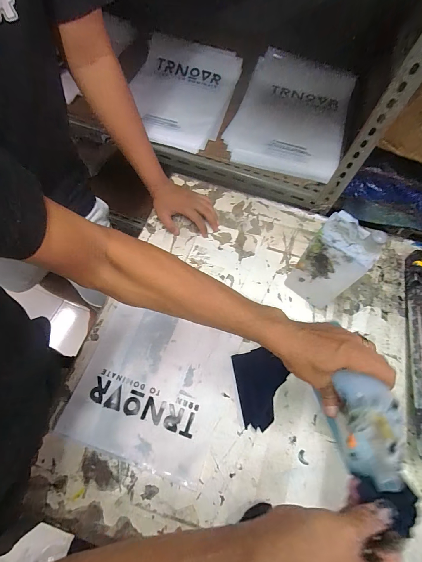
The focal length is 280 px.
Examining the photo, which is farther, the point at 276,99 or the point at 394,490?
the point at 276,99

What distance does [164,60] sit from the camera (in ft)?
2.56

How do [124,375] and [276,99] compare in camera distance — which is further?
[276,99]

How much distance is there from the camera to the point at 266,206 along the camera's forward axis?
674 millimetres

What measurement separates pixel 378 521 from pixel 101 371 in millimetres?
433

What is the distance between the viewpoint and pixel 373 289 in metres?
0.59

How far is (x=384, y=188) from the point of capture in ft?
2.73

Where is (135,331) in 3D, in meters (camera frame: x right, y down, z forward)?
(-0.145, 0.098, 0.538)

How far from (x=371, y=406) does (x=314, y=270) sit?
10.16 inches

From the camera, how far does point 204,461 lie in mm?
455

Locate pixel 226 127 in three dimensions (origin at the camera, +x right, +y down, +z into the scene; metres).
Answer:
(0.038, -0.386, 0.703)

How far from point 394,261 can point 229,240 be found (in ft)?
1.21

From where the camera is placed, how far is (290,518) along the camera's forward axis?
0.26m

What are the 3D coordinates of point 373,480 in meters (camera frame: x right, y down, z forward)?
(0.167, 0.205, 0.288)

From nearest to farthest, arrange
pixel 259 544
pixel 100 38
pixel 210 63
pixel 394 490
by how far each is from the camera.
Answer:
pixel 259 544 → pixel 394 490 → pixel 100 38 → pixel 210 63

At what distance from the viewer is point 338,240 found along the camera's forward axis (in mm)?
419

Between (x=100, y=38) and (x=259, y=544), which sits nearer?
(x=259, y=544)

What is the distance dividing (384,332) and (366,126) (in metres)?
0.39

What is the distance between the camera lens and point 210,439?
46.8 centimetres

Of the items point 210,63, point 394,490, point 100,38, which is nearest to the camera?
point 394,490

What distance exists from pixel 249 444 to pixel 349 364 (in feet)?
0.83

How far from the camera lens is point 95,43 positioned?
17.28 inches

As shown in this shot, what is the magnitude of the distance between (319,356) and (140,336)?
341 millimetres
